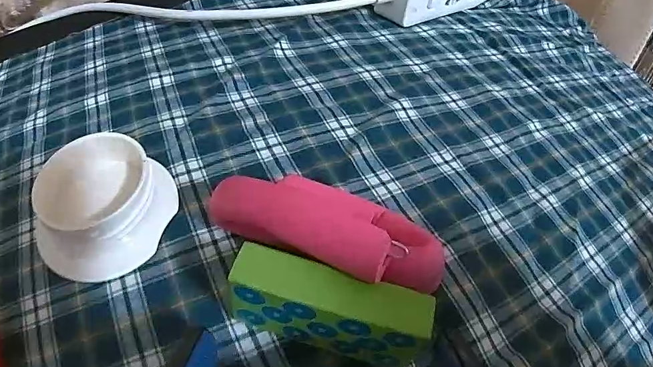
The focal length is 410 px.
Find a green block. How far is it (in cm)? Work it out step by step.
Position in the image: (288, 296)
Edge pixels: (228, 279), (431, 339)
Size in pixels = √((431 - 228)² + (339 - 279)²) = 212 px
True size ≈ 6.0 cm
Depth = focal length · true size / size in pixels = 410 · 6.0 / 212 = 11.6 cm
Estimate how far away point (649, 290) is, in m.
0.159
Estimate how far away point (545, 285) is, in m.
0.156
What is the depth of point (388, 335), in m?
0.113
